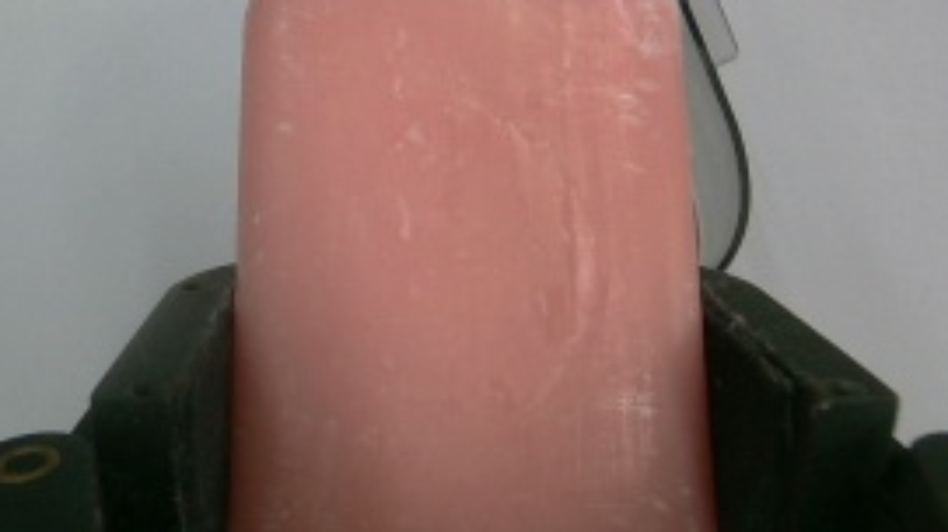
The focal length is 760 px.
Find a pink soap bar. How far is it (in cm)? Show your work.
Pixel: (470, 449)
Edge pixels: (239, 294), (697, 294)
Apparent size = 697 − 239 = 458 px
True size ≈ 5.2 cm
Depth = focal length × true size / apparent size = 760 × 5.2 / 458 = 8.6 cm
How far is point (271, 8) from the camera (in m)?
0.09
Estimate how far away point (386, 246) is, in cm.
8.5
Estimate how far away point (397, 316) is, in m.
0.08
